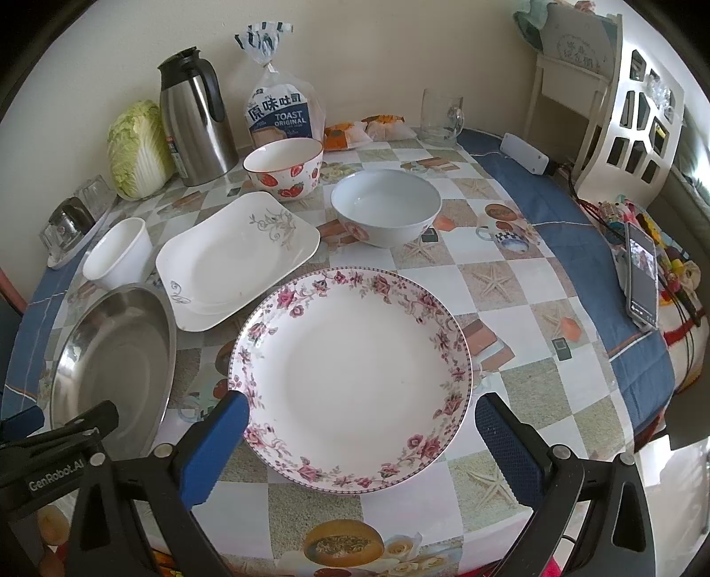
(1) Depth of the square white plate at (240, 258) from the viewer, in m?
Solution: Roughly 0.286 metres.
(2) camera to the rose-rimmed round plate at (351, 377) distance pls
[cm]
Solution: 21.0 centimetres or so.
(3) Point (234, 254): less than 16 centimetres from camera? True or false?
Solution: False.
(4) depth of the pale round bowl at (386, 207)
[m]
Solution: I'd say 0.296 metres.
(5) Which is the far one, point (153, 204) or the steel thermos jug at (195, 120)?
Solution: Point (153, 204) is deeper.
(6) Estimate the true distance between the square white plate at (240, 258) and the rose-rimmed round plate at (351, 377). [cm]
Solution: roughly 18.8 centimetres
